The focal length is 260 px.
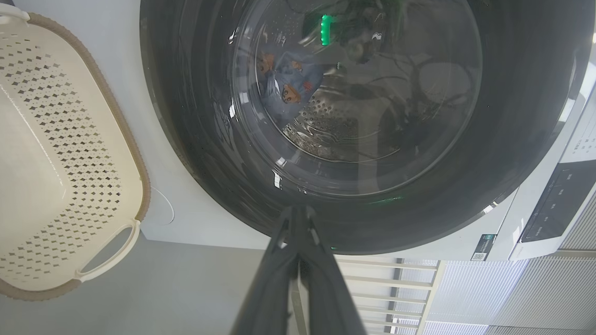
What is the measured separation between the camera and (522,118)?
0.823 feet

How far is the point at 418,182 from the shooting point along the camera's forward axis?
0.342 meters

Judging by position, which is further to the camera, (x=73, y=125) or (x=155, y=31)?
(x=73, y=125)

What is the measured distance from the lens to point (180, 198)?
18.07 inches

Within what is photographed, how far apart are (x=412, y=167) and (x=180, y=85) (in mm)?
314

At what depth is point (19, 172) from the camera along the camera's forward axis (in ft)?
1.182

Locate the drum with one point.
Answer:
(327, 126)

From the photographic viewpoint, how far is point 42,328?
36.5cm

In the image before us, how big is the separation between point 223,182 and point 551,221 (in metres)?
0.498

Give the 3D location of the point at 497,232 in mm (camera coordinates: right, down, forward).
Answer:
(312, 101, 383)

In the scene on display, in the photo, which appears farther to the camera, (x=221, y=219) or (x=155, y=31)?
(x=221, y=219)

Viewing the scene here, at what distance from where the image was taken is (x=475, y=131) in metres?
0.287

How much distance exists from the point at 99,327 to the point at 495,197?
2.204 feet

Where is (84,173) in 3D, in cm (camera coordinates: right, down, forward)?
(-34.5, 1.0, 41.2)

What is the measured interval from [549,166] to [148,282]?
75.8 centimetres

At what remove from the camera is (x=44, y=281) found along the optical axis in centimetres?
29.6

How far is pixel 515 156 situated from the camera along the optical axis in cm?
27.1
